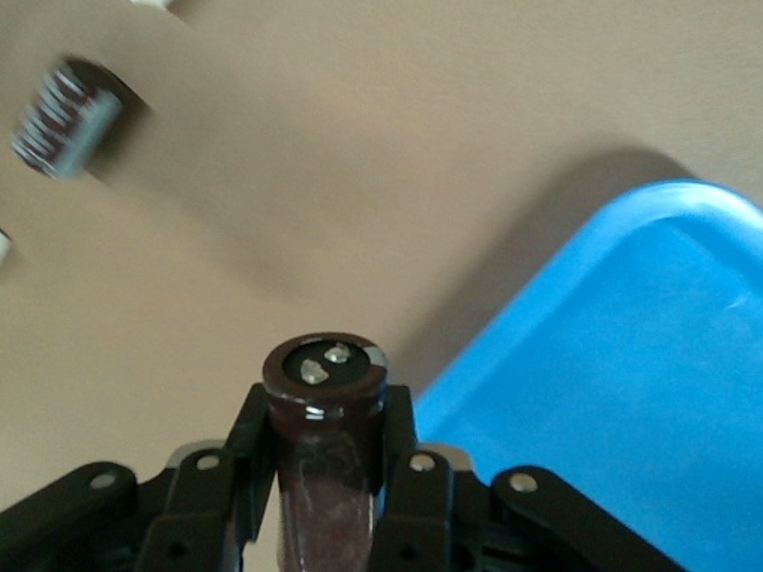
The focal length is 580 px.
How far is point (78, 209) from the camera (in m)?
0.282
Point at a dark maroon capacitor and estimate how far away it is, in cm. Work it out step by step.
Pixel: (75, 110)
Edge pixels: (36, 168), (99, 66)
Apparent size = √((99 - 36)² + (168 - 66)²) = 120 px
Actual size ≈ 5.1 cm
Distance from the camera = focal length × actual size / apparent size = 580 × 5.1 / 120 = 24.6 cm
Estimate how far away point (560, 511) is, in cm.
10.1
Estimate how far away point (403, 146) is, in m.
0.247
